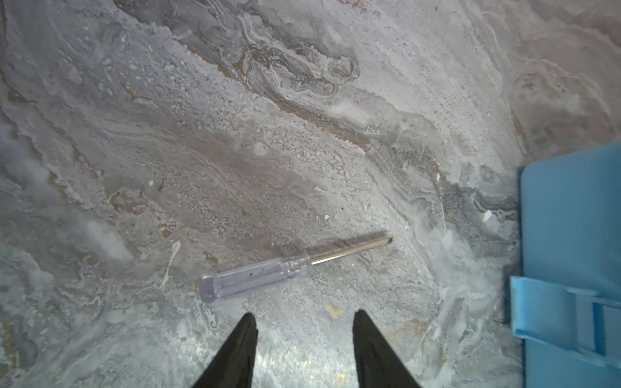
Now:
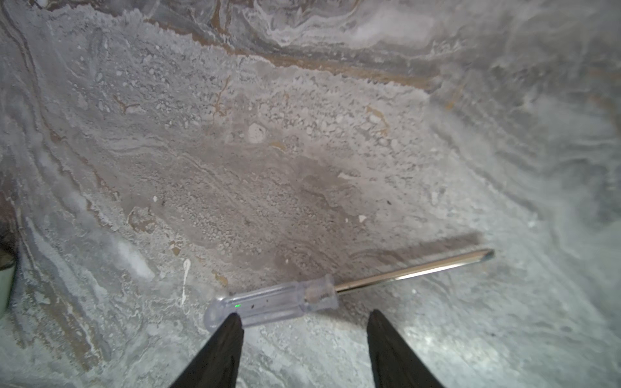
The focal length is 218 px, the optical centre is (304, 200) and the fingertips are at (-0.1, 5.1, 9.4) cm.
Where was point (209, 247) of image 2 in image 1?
[204, 231]
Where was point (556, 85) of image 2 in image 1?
[414, 162]
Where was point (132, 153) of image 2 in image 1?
[132, 138]
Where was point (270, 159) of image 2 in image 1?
[269, 169]
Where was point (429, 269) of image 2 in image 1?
[361, 251]
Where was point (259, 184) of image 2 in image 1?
[258, 185]
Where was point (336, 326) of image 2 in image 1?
[304, 292]
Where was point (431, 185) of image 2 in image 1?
[364, 201]
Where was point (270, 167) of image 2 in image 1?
[268, 174]
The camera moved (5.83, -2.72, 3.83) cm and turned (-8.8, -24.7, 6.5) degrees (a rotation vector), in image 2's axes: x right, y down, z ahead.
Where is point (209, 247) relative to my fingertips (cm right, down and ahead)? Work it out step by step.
In image 1: (204, 231)
Lens distortion: small
Without the rotation = (204, 231) rotated by (8.8, 24.7, -6.5) degrees = (307, 201)
Parallax in x = 307 - 209 = 98 px
Pixels from centre = 307 - 304 = 3 px
Depth = (focal length * move right - pixels from centre * move ahead) / parallax = (218 * 5.83 - 3 * 3.83) / 98 = (1270.94 - 11.49) / 98 = 1259.45 / 98 = 12.9 cm
Right of the camera: about -5.6 cm
Down from the camera: about 2.6 cm
Offset = (right, down, depth) - fingertips = (-5.6, 2.6, 12.9) - (-0.1, 5.1, 9.4) = (-5.5, -2.5, 3.5) cm
Between the fingers? no
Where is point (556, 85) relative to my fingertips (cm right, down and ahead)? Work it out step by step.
In image 1: (414, 162)
Lens distortion: small
Without the rotation = (414, 162) rotated by (8.8, 24.7, -6.5) degrees = (580, 74)
Parallax in x = 580 - 556 = 24 px
Pixels from centre = 580 - 304 = 276 px
Depth = (focal length * move right - pixels from centre * move ahead) / parallax = (218 * 5.83 - 276 * 3.83) / 24 = (1270.94 - 1057.08) / 24 = 213.86 / 24 = 8.9 cm
Right of the camera: about 10.4 cm
Down from the camera: about -4.4 cm
Offset = (right, down, depth) - fingertips = (10.4, -4.4, 8.9) - (-0.1, 5.1, 9.4) = (10.5, -9.5, -0.5) cm
Between the fingers? no
